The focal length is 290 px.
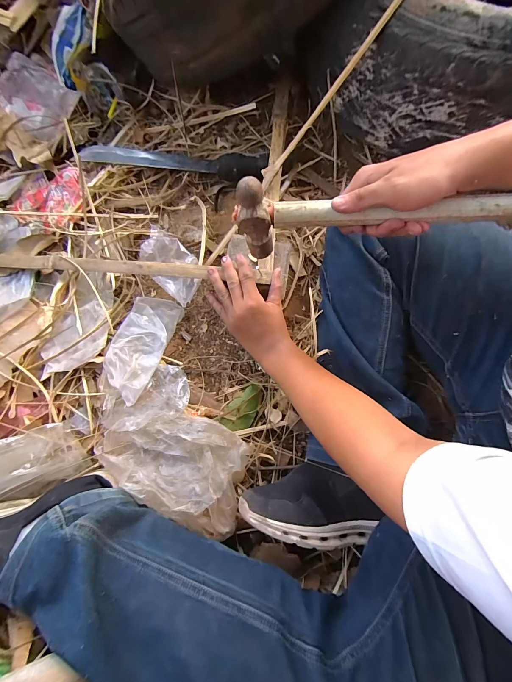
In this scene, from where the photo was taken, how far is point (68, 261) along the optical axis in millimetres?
481

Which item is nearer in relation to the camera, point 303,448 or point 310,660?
point 310,660

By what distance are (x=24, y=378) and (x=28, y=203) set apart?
327 mm

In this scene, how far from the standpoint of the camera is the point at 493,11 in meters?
0.376

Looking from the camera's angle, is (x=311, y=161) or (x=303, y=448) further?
(x=311, y=161)

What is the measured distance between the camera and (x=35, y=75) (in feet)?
1.989

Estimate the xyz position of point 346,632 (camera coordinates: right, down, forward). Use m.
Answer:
(0.089, 0.285, 0.287)

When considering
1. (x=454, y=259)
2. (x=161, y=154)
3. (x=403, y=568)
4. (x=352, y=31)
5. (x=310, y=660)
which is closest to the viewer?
(x=310, y=660)

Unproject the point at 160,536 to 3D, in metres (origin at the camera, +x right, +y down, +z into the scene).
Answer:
(-0.121, 0.247, 0.370)

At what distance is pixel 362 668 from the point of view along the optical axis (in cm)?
26.2

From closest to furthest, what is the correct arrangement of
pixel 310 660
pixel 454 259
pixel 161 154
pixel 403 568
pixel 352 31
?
1. pixel 310 660
2. pixel 403 568
3. pixel 454 259
4. pixel 352 31
5. pixel 161 154

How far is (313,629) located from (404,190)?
0.429 meters

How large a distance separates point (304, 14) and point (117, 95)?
382 millimetres

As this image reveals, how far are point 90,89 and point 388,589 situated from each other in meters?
0.924

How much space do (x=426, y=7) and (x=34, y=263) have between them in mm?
681

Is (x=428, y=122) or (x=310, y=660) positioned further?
(x=428, y=122)

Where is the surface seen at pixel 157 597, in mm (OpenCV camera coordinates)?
(-108, 280, 321)

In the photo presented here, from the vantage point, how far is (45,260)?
48.9cm

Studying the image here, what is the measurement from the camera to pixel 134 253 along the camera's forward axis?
1.723ft

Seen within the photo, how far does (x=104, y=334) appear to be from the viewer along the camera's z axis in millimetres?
470

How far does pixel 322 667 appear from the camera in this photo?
26.4 cm

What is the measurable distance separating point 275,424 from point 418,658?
276 millimetres

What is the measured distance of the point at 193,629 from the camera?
0.988ft
